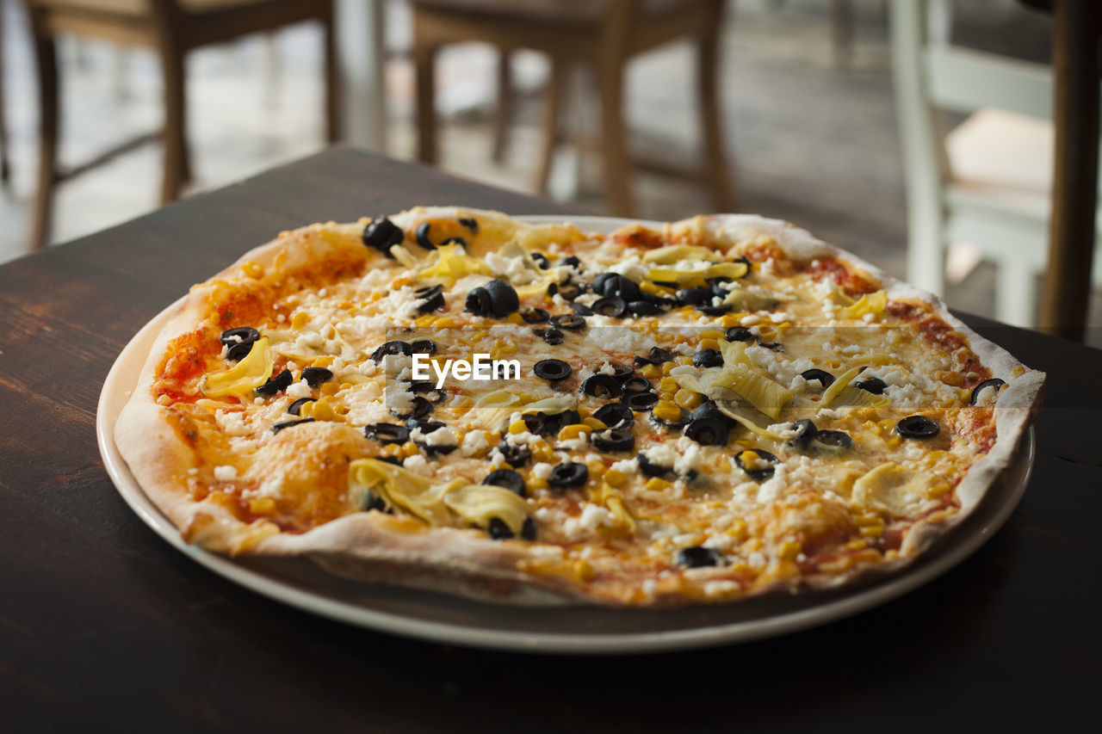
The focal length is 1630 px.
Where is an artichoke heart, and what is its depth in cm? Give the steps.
Location: (241, 373)
Edges: (205, 395), (271, 355)
Apparent size = √((271 − 205)² + (395 − 355)²) = 77 px
Actual size ≈ 2.9 cm
Depth = focal length × actual size / apparent size = 1630 × 2.9 / 77 = 61.4 cm
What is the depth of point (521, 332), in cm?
66.1
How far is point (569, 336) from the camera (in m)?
0.66
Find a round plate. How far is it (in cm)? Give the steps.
Location: (539, 619)
Edges: (122, 494), (968, 553)
Apparent size = √((968 − 122)² + (553 − 494)²) = 848 px
Actual size ≈ 25.7 cm
Depth = focal length × actual size / apparent size = 1630 × 25.7 / 848 = 49.4 cm
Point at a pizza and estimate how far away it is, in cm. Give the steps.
Location: (571, 412)
Edges: (134, 399), (1027, 419)
Apparent size = √((1027 − 134)² + (419 − 399)²) = 893 px
Actual size ≈ 32.6 cm
Depth = focal length × actual size / apparent size = 1630 × 32.6 / 893 = 59.5 cm
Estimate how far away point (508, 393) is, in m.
0.60
